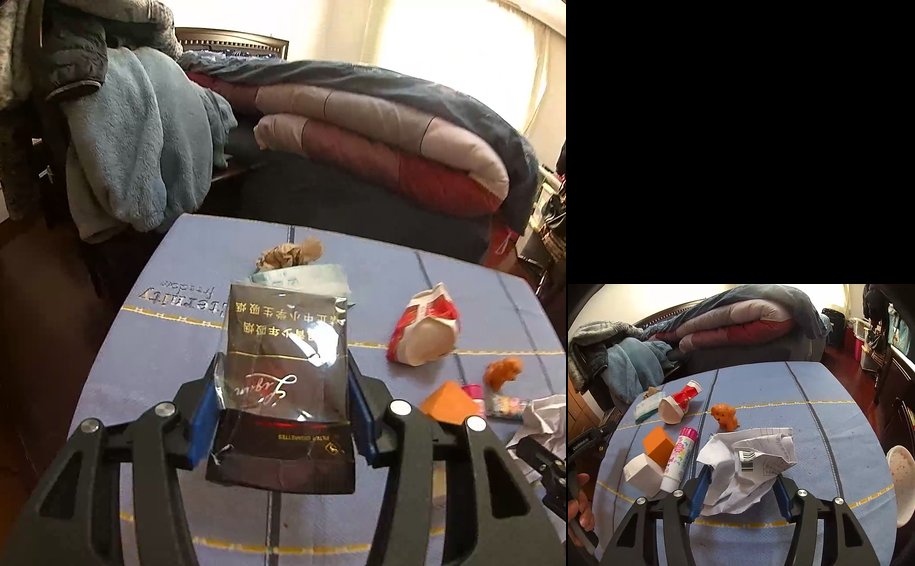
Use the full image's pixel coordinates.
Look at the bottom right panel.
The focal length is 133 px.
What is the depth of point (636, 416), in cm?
23.5
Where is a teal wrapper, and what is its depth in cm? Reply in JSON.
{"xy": [648, 408], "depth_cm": 24.0}
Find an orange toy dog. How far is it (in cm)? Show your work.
Location: (725, 416)
Opposite edges: (717, 422), (735, 409)
Size in pixels = √((735 − 717)² + (422 − 409)²) = 22 px
Physical size ≈ 2.7 cm
Depth = focal length × physical size ÷ size in pixels = 133 × 2.7 ÷ 22 = 16.3 cm
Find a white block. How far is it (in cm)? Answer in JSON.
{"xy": [642, 473], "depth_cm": 10.8}
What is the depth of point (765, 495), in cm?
12.0
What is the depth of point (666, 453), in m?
0.153
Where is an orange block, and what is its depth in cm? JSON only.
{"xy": [659, 445], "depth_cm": 14.1}
